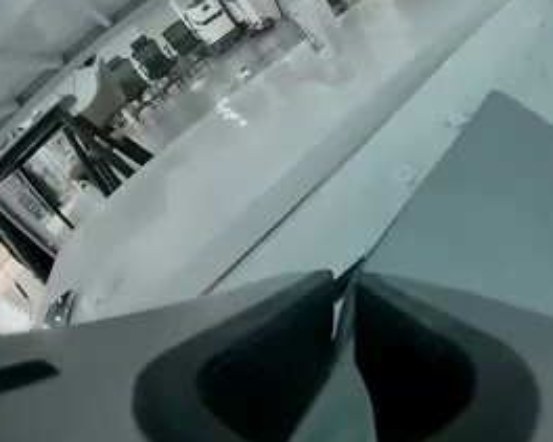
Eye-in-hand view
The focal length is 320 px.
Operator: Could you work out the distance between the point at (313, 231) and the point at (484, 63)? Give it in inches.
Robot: about 10 in
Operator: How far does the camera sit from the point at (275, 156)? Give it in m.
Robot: about 0.47 m
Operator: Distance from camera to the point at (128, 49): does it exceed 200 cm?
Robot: yes
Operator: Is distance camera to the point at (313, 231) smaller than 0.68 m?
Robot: yes
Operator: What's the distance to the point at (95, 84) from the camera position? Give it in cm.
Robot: about 137 cm
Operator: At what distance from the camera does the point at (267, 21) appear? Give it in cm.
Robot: about 439 cm
